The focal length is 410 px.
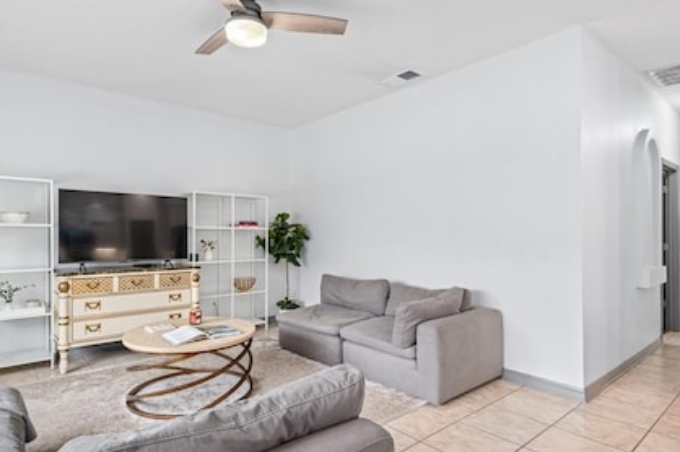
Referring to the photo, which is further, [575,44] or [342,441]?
[575,44]

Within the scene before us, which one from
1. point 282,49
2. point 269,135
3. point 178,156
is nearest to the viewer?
point 282,49

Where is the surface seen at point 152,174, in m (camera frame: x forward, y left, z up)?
(4.76, 2.22, 0.59)

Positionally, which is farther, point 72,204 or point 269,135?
point 269,135

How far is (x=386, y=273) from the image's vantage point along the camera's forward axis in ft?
15.4

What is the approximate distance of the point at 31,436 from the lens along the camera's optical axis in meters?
1.86

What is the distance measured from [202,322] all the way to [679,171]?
595 cm

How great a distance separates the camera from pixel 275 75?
416 cm

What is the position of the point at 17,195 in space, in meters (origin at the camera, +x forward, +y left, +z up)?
(3.86, 3.15, 0.29)

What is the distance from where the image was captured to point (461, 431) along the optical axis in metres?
2.65

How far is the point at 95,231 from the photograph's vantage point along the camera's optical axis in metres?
4.08

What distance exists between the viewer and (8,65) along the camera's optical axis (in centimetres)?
378

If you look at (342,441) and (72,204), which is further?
(72,204)

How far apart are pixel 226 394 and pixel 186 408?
0.31 meters

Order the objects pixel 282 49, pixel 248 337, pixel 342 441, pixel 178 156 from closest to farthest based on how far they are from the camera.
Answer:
pixel 342 441 → pixel 248 337 → pixel 282 49 → pixel 178 156

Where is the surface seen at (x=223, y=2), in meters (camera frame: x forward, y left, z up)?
(2.38, 0.67, 1.27)

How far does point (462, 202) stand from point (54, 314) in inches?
160

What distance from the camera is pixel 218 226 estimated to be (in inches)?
200

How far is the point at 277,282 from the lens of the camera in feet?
19.7

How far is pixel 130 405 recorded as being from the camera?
112 inches

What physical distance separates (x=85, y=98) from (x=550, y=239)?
185 inches

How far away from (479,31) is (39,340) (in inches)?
192

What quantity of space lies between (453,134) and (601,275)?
1.76 m
